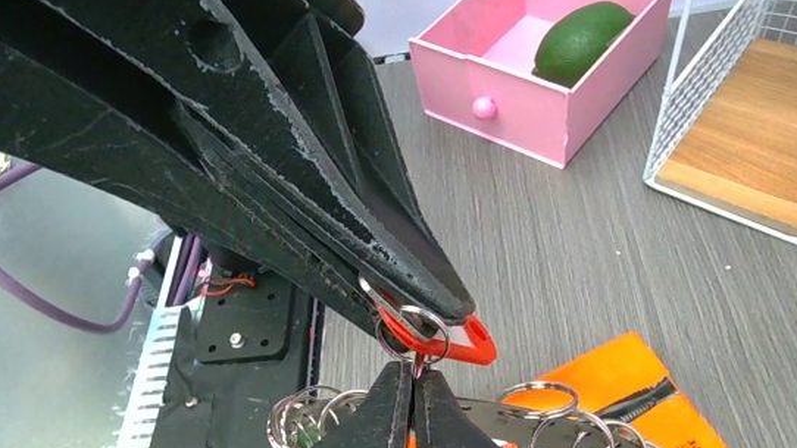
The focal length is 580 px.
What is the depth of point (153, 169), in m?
0.108
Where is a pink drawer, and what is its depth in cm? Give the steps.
Location: (477, 84)
Edges: (453, 7), (637, 80)
Span in pixels = √((637 - 453)² + (80 - 7)²) = 198 px
Actual span ≈ 16.8 cm
Depth = focal length · actual span / span in pixels = 580 · 16.8 / 198 = 49.2 cm
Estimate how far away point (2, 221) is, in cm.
54.7
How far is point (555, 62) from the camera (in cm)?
46.3
